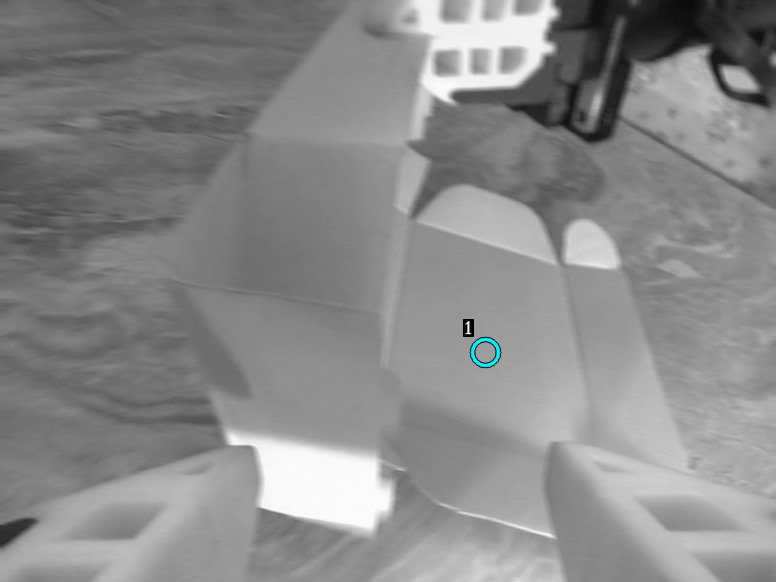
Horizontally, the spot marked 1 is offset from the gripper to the right.
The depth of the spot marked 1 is 23.5 centimeters.
